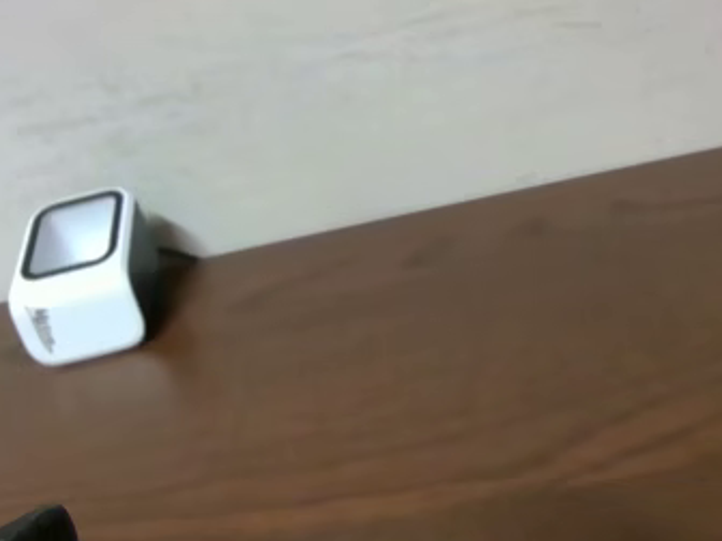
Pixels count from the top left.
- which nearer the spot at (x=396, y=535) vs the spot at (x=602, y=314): The spot at (x=396, y=535)
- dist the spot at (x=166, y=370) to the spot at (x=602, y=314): 28.7 centimetres
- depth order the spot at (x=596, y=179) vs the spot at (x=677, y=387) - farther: The spot at (x=596, y=179)
